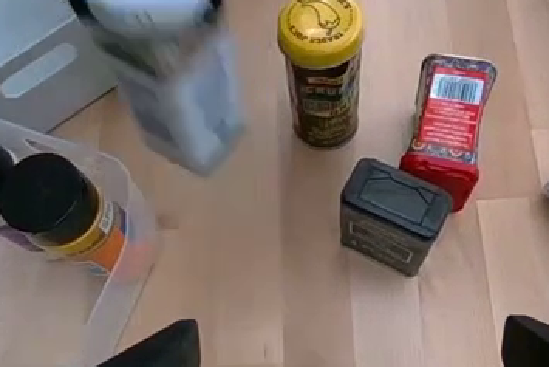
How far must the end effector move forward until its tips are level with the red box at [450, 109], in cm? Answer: Moving straight along its axis, the tool tip reaches the level of the red box at [450, 109] after 22.3 cm.
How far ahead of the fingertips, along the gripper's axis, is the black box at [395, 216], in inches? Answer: The gripper's remaining advance to be level with the black box at [395, 216] is 6.7 in.
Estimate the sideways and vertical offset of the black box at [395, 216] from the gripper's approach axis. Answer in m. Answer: Aligning the claw with the black box at [395, 216] in the gripper frame takes 0.041 m to the right and 0.021 m down.
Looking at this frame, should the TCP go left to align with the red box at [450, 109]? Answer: No.
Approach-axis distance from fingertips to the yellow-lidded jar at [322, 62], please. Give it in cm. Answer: Along the gripper's pointing direction, the yellow-lidded jar at [322, 62] lies ahead of the fingertips by 20.8 cm.
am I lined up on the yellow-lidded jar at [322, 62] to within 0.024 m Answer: No.
